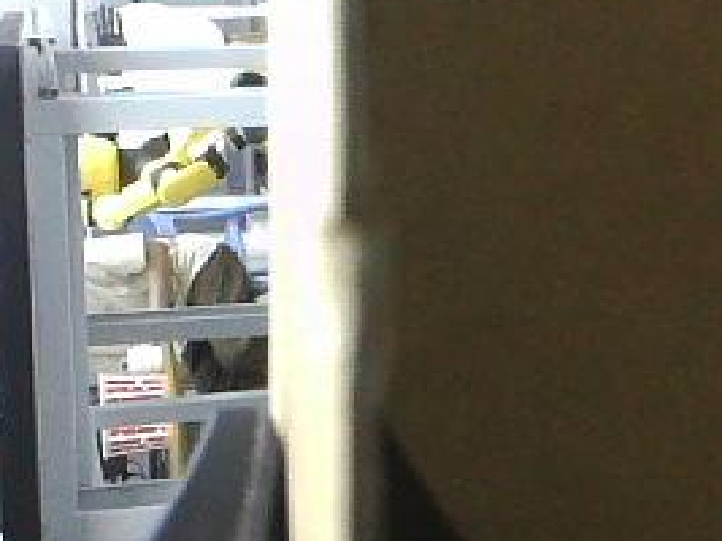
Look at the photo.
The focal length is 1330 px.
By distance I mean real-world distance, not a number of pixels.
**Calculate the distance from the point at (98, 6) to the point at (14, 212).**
approximately 1.97 m

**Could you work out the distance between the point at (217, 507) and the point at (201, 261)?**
approximately 3.81 m

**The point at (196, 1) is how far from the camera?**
approximately 3.41 m

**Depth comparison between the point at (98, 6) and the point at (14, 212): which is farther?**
the point at (98, 6)

